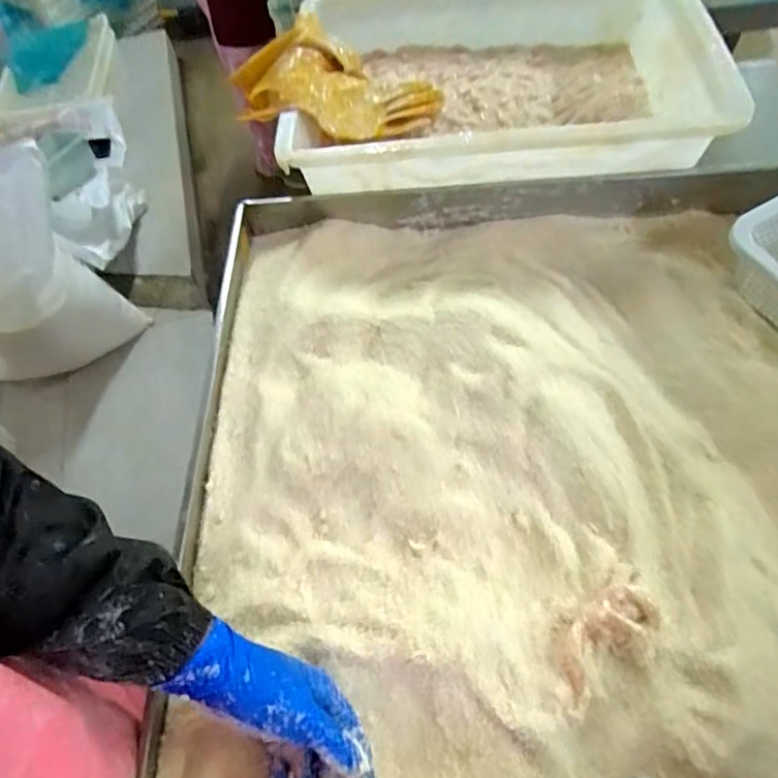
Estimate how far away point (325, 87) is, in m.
0.768
